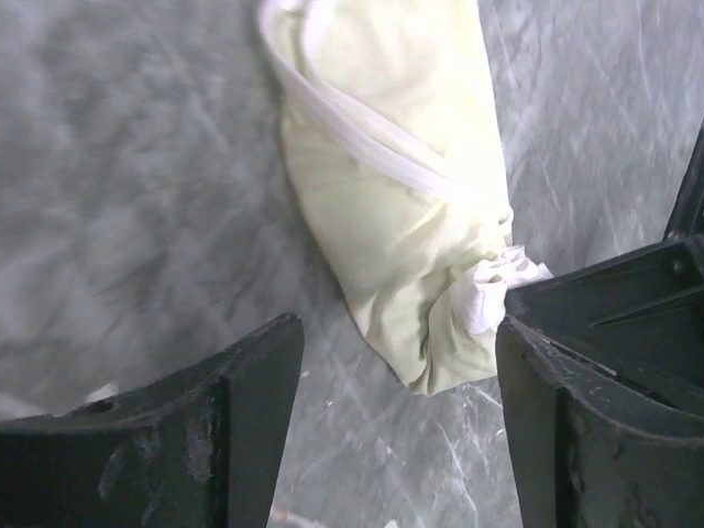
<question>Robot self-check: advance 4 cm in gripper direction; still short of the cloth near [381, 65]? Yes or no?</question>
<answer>yes</answer>
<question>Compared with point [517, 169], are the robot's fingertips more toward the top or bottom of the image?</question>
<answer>bottom</answer>
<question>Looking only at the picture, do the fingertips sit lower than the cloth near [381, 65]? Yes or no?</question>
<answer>yes</answer>
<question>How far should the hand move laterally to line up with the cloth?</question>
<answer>left by 0.7 cm</answer>
